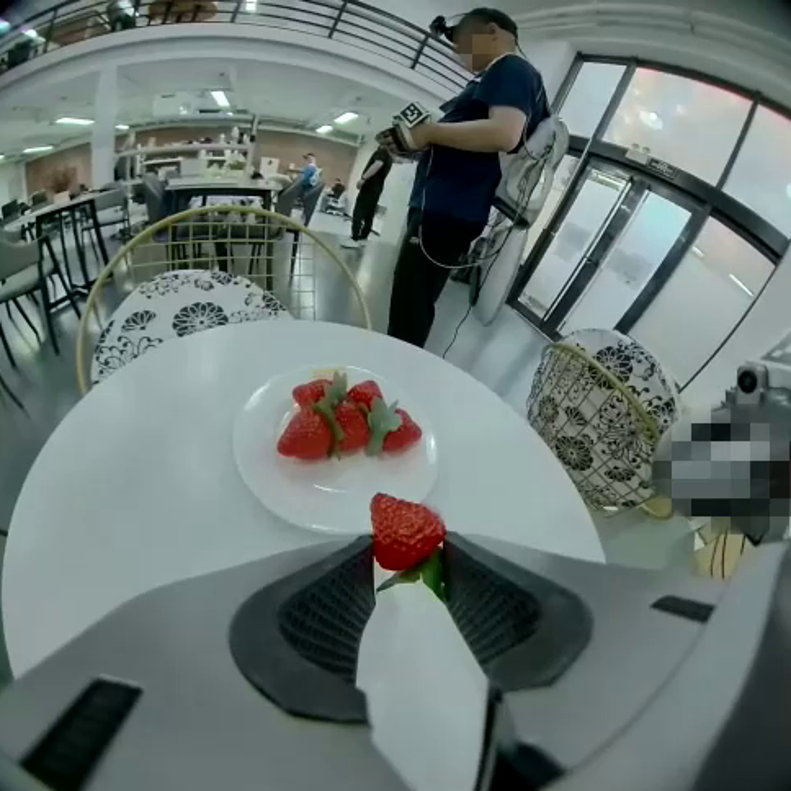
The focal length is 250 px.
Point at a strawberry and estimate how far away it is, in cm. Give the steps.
Pixel: (406, 530)
Opposite edges: (373, 532), (445, 532)
Size in pixels = 445 − 373 = 72 px
Actual size ≈ 3.4 cm
Distance from the camera = focal length × actual size / size in pixels = 250 × 3.4 / 72 = 11.8 cm
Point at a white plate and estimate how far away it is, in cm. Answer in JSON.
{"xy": [326, 496], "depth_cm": 14.8}
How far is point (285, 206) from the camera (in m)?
1.098
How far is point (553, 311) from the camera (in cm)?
302.0
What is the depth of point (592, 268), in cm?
241.2
